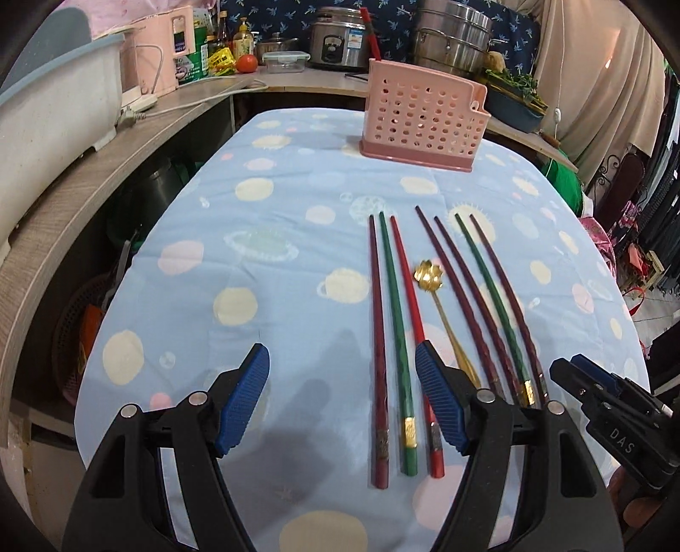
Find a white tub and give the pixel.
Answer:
[46, 106]

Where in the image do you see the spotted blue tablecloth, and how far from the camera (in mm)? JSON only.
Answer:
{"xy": [276, 263], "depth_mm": 216}

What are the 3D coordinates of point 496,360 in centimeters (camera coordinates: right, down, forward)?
(12.5, 6.8, 17.6)

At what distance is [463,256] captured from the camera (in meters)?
0.243

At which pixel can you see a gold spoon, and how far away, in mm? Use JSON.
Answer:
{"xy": [429, 271], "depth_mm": 216}

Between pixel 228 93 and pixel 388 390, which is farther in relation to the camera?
pixel 228 93

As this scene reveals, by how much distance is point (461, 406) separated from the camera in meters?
0.069

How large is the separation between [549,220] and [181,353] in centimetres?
50.2

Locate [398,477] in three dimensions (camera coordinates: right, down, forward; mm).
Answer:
(35, 125, 123)

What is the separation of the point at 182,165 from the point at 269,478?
25.47 inches

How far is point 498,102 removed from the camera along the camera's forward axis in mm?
592

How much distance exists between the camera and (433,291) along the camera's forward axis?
214 mm

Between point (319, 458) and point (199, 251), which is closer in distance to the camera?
point (319, 458)

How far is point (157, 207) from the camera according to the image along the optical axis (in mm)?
443

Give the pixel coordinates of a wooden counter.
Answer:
(85,178)

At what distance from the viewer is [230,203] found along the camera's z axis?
26.2cm

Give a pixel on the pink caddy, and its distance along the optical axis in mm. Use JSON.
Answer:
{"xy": [420, 114], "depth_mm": 295}

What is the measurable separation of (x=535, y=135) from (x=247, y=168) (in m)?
1.040

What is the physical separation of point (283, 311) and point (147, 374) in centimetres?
11.9

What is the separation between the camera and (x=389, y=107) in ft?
0.962

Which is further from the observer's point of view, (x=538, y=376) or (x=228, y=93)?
(x=228, y=93)

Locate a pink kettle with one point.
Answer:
(157, 51)

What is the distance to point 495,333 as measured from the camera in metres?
0.188
